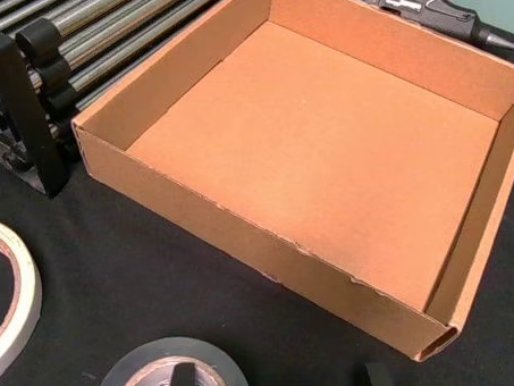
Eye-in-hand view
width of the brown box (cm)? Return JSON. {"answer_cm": 20.1}
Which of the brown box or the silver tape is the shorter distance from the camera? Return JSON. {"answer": "silver tape"}
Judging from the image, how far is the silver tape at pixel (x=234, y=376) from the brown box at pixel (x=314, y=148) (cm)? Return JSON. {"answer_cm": 15.2}
